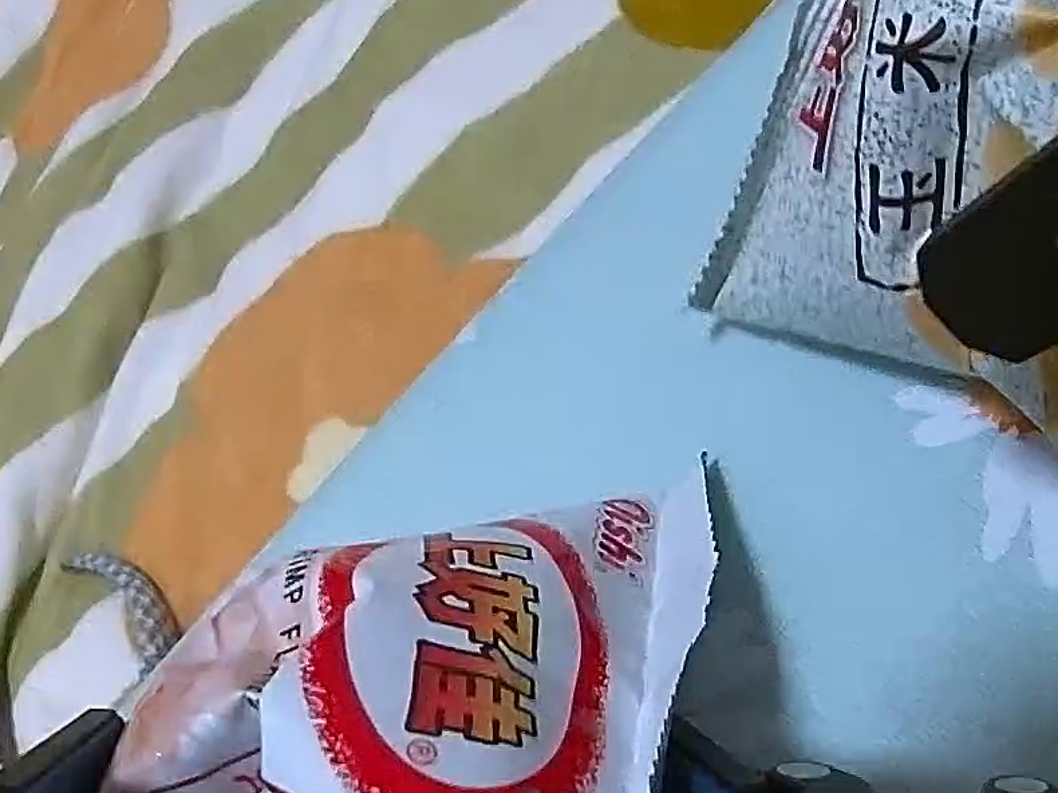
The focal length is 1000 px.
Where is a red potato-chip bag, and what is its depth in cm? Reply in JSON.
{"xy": [387, 773], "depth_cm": 11.2}
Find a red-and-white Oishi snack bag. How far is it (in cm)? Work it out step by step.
Location: (461, 725)
Endpoints: (273, 674), (660, 751)
Apparent span = sqrt((660 - 273)**2 + (751 - 674)**2) = 395 px
Physical span ~ 4.9 cm
Depth = focal length * physical span / apparent span = 1000 * 4.9 / 395 = 12.4 cm
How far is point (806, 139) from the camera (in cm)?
14.4
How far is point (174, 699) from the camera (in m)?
0.12
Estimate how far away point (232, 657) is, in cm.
12.5
